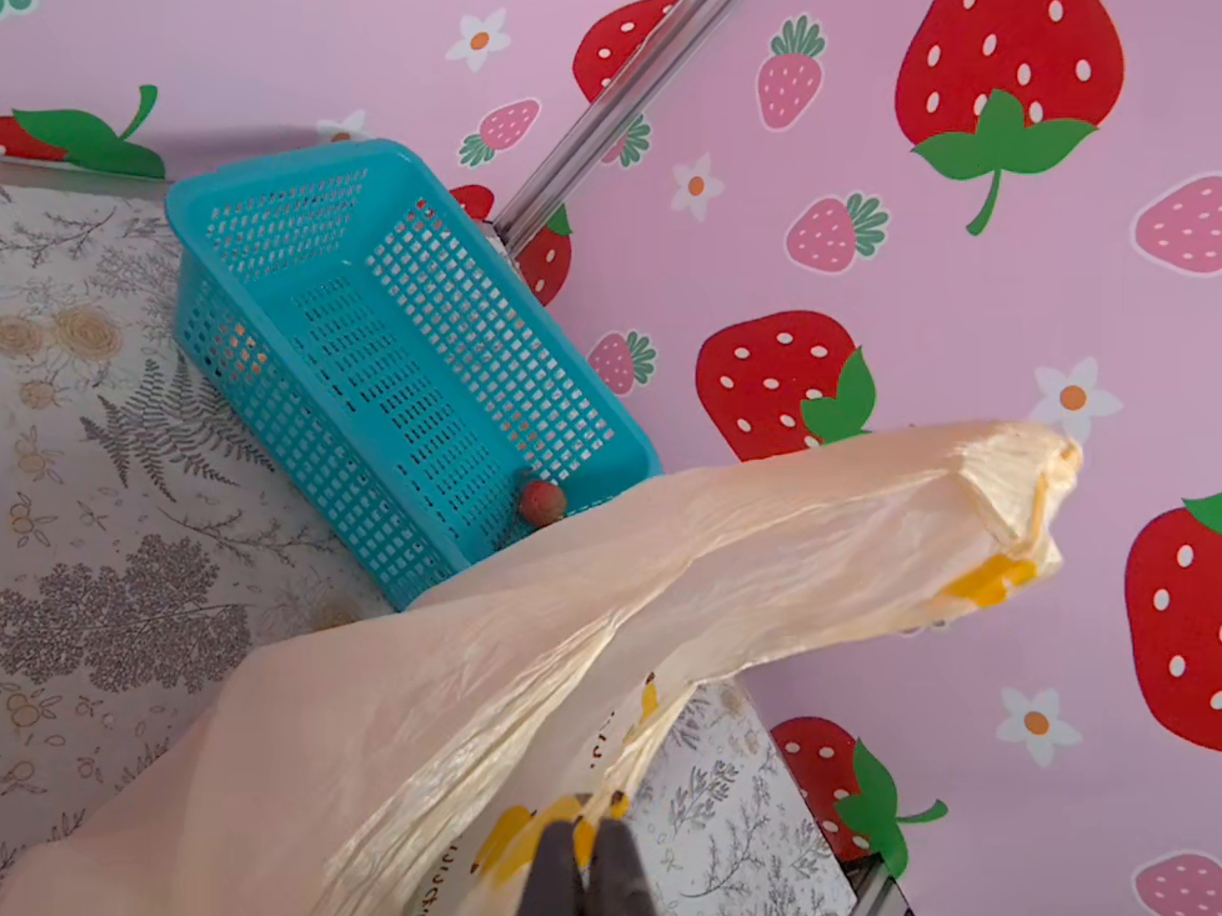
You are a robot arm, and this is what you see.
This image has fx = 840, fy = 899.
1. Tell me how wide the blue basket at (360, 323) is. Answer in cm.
33.4 cm
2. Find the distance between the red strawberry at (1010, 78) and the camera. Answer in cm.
68.6 cm
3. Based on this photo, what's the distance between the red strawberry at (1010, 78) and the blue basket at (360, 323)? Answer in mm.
571 mm
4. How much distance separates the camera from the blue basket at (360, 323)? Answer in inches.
27.9 in
